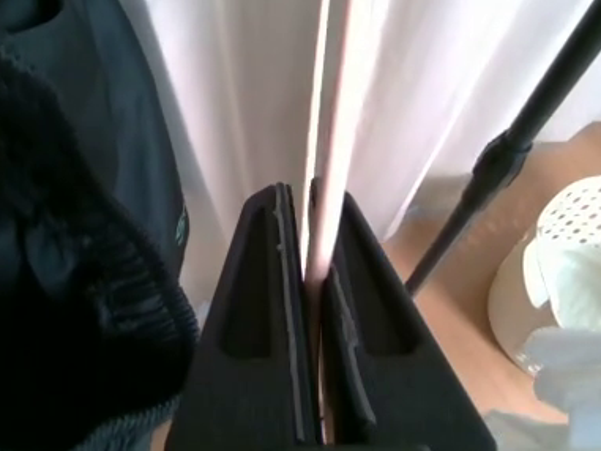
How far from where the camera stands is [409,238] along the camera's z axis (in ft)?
4.367

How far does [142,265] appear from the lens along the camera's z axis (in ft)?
0.818

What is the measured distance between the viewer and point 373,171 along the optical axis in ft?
3.310

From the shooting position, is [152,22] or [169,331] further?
[152,22]

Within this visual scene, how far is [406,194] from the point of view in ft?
3.574

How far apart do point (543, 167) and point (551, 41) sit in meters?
0.706

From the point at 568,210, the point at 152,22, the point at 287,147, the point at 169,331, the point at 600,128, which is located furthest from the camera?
the point at 600,128

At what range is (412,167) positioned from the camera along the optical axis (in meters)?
0.981

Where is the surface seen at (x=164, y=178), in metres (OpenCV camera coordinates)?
(-0.118, -0.041, 0.444)

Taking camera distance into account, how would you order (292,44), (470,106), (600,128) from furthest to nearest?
1. (600,128)
2. (470,106)
3. (292,44)

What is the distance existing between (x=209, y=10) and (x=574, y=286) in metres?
1.110

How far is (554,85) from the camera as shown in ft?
1.145

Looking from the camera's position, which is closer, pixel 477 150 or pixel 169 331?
pixel 169 331

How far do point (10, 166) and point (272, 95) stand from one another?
0.454m

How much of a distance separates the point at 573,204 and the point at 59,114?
112.0cm

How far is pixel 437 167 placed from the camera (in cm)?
114.7

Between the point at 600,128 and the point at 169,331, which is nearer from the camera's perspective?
the point at 169,331

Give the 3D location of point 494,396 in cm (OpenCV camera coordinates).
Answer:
(42.3, 37.5, 116.6)

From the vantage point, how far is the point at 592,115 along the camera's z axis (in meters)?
1.403

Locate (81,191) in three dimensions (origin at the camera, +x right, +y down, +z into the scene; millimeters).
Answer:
(-98, -15, 225)

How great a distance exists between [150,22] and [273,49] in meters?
0.211

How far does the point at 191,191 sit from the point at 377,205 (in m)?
0.586

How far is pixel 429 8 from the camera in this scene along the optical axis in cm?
64.3
